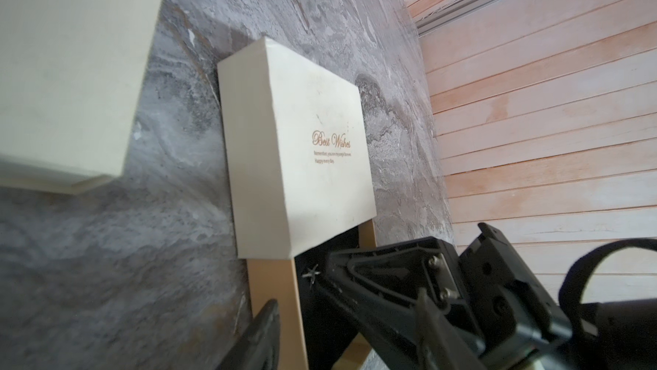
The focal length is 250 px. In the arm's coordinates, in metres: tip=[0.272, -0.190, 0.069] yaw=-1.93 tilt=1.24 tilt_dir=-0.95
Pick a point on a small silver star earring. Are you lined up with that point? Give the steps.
Small silver star earring: pixel (311, 274)
Where the gripper would land if it went straight down: (301, 304)
Offset right in the picture: about 0.021 m
Offset up in the picture: about 0.012 m
Picture right, in the arm's axes = (cos(yaw), sin(yaw)) = (cos(-1.93), sin(-1.93)) = (-0.352, -0.936)
Picture up, in the arm's axes = (-sin(yaw), cos(yaw)) = (0.936, -0.352)
Move = offset right * picture right + offset up * picture up = 0.021 * (-0.352, -0.936) + 0.012 * (0.936, -0.352) = (0.004, -0.024) m
New position = tip + move = (0.272, -0.190) + (0.004, -0.024) = (0.276, -0.214) m
Length of the move = sqrt(0.004^2 + (-0.024)^2) = 0.024 m
Lined up (within 0.02 m)? 0.024 >= 0.02, so no
